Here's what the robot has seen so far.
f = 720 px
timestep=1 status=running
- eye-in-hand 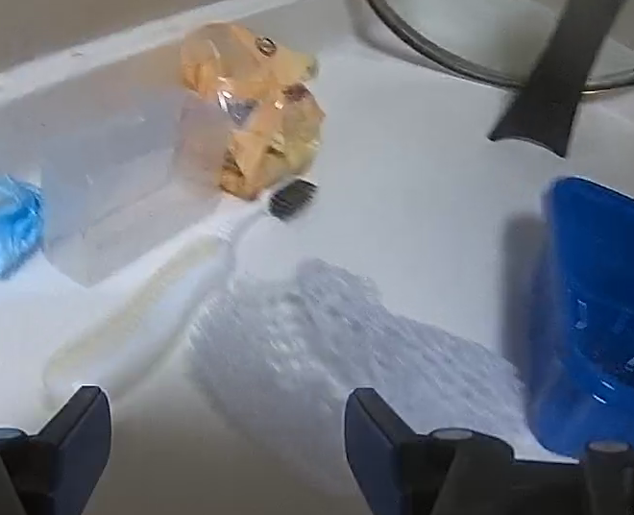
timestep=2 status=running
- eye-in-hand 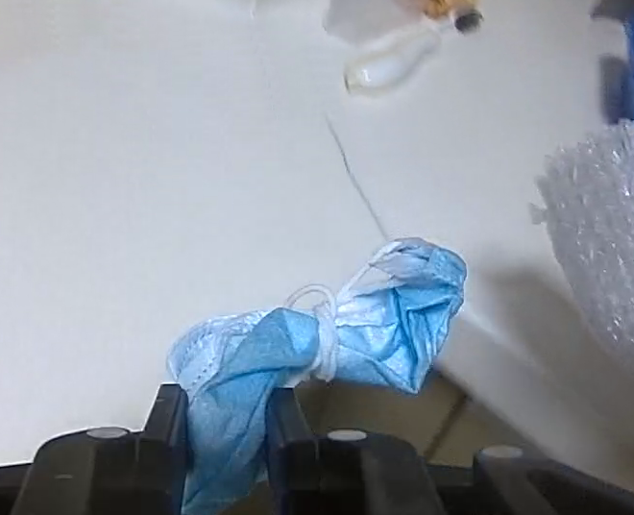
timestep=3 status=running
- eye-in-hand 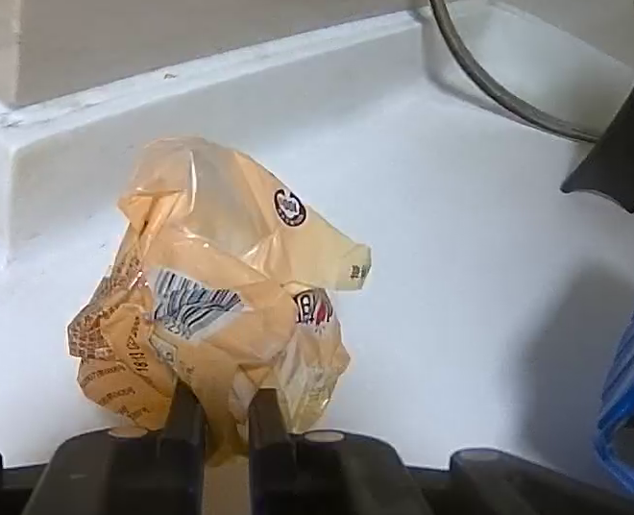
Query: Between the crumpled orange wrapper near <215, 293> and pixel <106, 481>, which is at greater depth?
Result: The crumpled orange wrapper near <215, 293>, it's more distant.
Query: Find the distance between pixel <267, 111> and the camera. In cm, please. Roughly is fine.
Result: The depth is 36 cm.
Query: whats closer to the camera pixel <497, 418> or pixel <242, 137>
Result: Pixel <497, 418>, by the look of it.
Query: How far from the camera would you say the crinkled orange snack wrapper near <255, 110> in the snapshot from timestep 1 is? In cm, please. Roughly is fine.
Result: About 32 cm.
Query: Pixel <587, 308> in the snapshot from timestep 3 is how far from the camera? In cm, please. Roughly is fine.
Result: About 36 cm.
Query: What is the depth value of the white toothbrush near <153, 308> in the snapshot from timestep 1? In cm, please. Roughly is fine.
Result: 28 cm, roughly.
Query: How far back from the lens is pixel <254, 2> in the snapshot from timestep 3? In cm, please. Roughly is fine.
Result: Maybe 33 cm.
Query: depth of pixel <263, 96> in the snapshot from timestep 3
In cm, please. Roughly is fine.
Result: Maybe 35 cm.
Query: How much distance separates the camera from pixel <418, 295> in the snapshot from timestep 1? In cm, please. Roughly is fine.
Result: About 33 cm.
